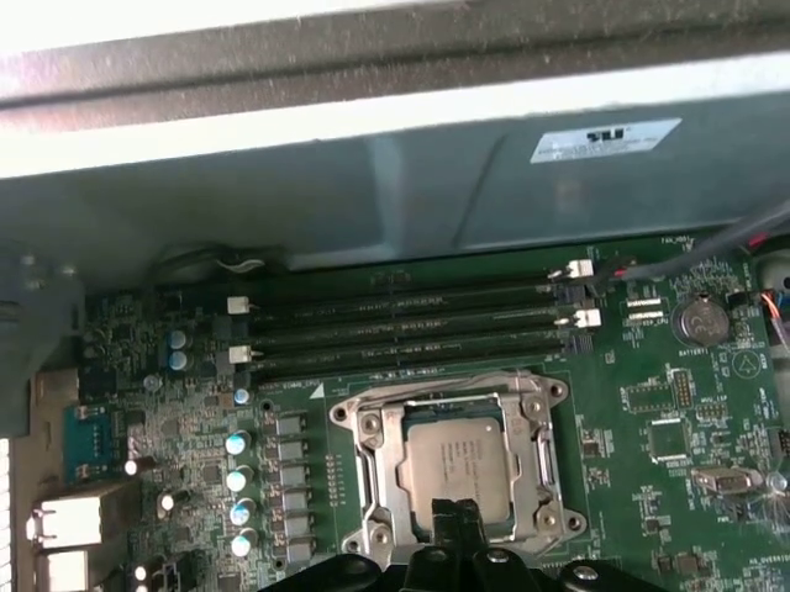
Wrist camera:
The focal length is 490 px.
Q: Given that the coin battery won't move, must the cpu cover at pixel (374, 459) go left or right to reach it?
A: Right.
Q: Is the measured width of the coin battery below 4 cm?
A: Yes.
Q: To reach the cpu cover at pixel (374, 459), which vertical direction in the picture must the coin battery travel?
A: Down.
